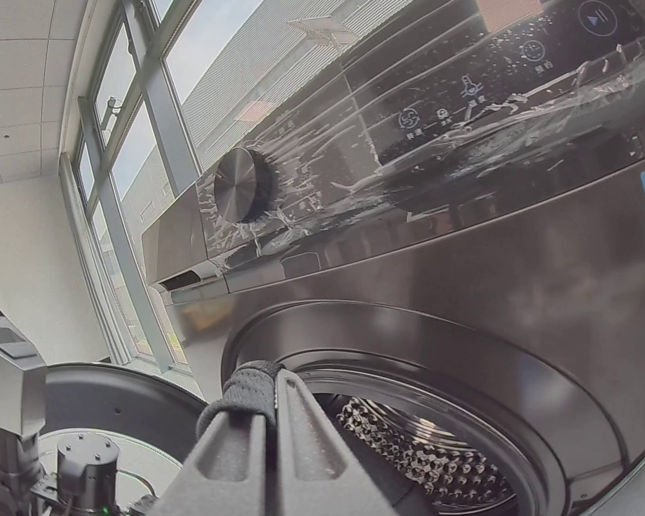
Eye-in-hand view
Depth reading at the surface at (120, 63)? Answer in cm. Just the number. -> 146.1
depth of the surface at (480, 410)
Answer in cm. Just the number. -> 17.6
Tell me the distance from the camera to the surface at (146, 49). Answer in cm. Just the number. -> 117.0
